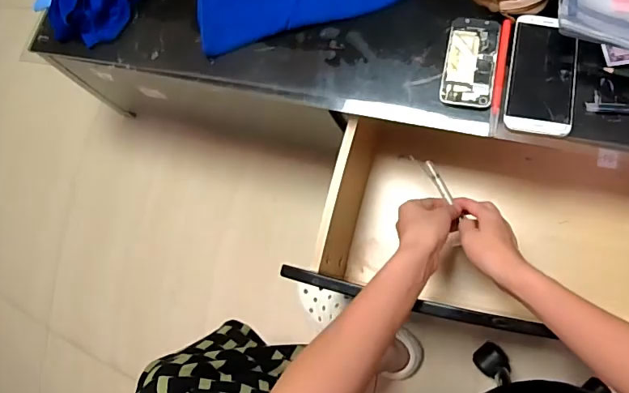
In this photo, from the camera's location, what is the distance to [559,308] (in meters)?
0.419

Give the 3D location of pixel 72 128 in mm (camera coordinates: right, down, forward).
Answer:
(-692, -160, 1265)

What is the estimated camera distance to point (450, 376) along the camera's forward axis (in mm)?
811

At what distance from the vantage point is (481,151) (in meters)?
0.717

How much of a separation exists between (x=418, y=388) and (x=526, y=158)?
43.9cm

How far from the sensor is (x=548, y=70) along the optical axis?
55.0 centimetres

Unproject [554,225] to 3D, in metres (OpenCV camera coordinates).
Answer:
(0.345, 0.046, 0.669)

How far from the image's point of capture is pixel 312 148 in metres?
0.940

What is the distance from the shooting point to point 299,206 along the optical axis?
3.011 feet

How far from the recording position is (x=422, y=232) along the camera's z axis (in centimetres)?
50.1

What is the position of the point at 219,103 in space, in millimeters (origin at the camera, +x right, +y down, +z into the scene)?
(-198, -176, 985)

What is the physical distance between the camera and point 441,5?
0.570 m

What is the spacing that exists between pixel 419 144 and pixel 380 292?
348mm

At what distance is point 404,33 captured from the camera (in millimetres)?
578
